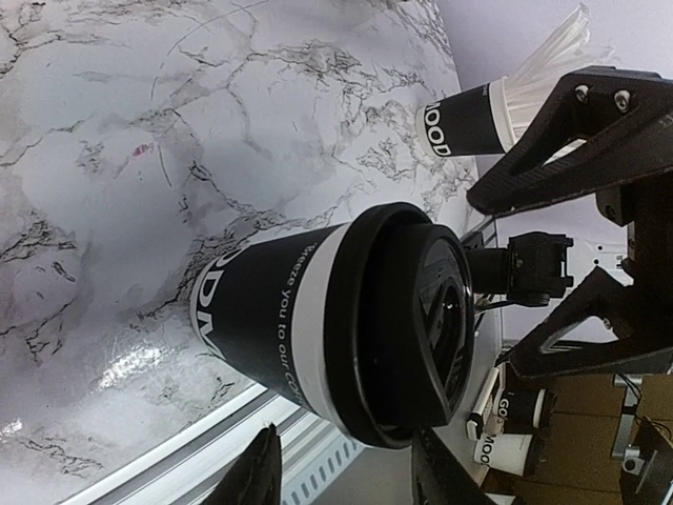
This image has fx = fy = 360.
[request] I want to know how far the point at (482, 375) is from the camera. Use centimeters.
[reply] About 56.0 centimeters
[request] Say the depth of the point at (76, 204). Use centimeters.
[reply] About 12.7 centimeters
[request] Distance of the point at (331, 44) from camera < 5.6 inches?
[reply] No
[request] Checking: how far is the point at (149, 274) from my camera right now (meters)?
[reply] About 0.156 meters
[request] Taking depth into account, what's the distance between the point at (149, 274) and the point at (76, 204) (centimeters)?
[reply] About 5.0 centimeters
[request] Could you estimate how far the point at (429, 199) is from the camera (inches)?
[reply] About 15.5 inches
